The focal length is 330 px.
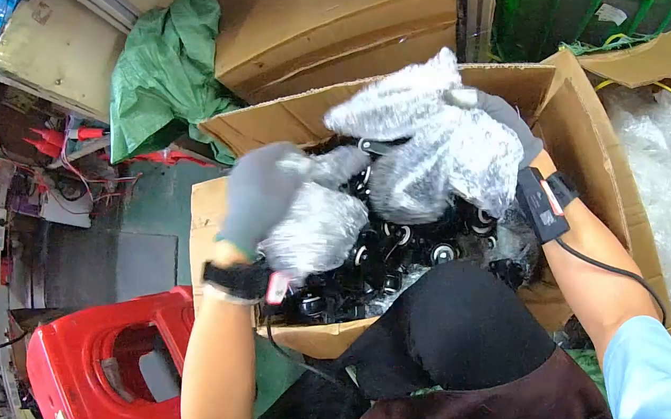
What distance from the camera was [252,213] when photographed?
0.31m

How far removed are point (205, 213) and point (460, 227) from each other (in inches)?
18.38

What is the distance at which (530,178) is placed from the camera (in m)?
0.25

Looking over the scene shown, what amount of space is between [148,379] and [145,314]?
0.38 metres

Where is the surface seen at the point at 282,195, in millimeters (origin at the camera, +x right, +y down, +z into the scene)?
(-55, -15, 333)

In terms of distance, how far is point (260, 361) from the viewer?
2.521 feet

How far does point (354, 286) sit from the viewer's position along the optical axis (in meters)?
0.52

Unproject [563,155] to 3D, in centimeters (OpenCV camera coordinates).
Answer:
(29.7, -7.9, 35.1)

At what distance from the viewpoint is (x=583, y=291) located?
0.24 metres

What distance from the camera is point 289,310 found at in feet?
1.79

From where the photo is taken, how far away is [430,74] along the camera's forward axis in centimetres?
29.4

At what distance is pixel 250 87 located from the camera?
520 mm

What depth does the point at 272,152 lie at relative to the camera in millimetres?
334

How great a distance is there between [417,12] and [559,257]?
0.41 m

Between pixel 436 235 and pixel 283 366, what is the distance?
0.50m

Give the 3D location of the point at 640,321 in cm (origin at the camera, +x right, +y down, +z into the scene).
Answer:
(26.2, 9.4, 17.7)
